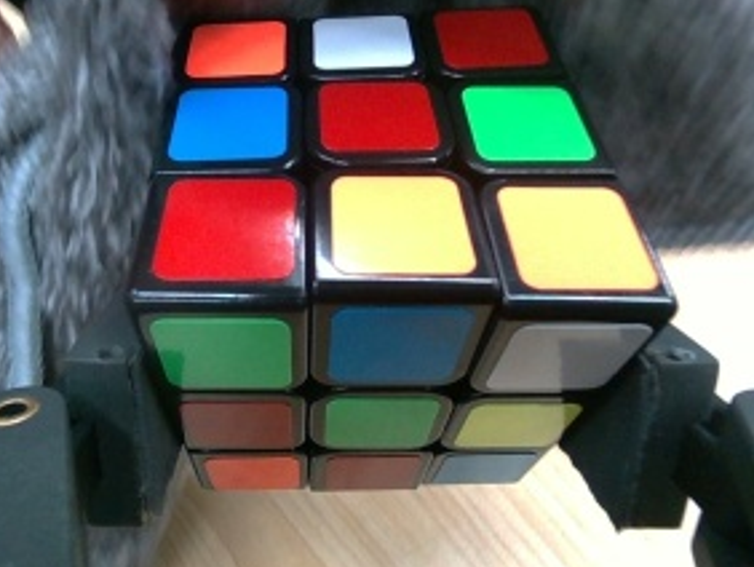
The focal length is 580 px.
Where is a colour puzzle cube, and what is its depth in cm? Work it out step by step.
Position in the image: (399, 284)
Edge pixels: (136, 262), (646, 239)
Apparent size = sqrt((646 - 136)^2 + (262 - 239)^2) = 511 px
Actual size: about 6.2 cm
Distance = focal length * actual size / apparent size = 580 * 6.2 / 511 = 7.0 cm
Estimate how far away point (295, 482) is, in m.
0.107
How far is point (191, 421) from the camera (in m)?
0.086
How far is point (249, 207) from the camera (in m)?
0.074
